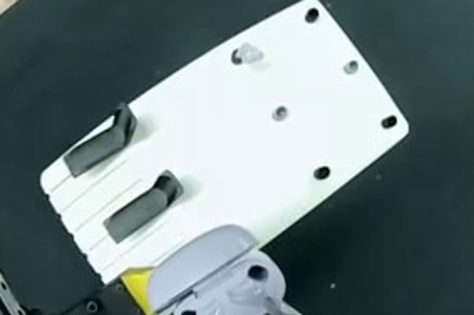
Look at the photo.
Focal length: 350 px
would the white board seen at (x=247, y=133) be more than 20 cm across Nope
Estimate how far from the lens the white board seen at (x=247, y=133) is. 285 mm
